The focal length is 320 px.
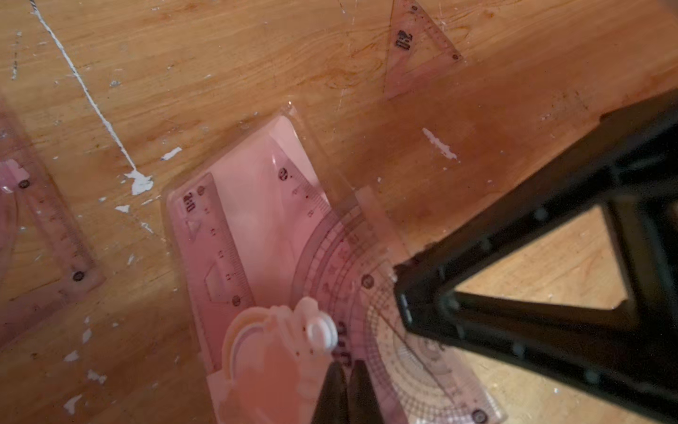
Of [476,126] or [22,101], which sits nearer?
[22,101]

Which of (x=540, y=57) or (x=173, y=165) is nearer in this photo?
(x=173, y=165)

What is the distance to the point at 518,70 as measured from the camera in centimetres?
24.1

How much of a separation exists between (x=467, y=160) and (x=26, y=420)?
0.24m

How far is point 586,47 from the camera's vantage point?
0.27 meters

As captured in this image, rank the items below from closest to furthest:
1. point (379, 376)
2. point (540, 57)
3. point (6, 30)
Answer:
point (379, 376)
point (6, 30)
point (540, 57)

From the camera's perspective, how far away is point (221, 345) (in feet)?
0.48

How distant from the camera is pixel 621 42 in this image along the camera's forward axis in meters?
0.28

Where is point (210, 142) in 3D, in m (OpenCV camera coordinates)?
(-0.072, -0.037, 0.177)

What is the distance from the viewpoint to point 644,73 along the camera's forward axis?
0.882 ft

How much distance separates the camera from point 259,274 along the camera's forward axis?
0.16 m

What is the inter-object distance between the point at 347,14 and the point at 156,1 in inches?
4.95

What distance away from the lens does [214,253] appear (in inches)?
6.27

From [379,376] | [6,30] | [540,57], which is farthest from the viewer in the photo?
[540,57]

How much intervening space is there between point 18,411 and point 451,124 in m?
0.25

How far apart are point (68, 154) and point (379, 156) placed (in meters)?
0.17

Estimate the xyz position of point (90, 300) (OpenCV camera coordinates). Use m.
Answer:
(-0.110, 0.036, 0.144)

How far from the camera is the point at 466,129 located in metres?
0.21

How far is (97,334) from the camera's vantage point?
14.1cm

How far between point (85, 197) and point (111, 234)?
0.075 feet

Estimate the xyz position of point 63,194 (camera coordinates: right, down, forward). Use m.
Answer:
(-0.133, -0.008, 0.156)

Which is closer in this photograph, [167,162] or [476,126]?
[167,162]
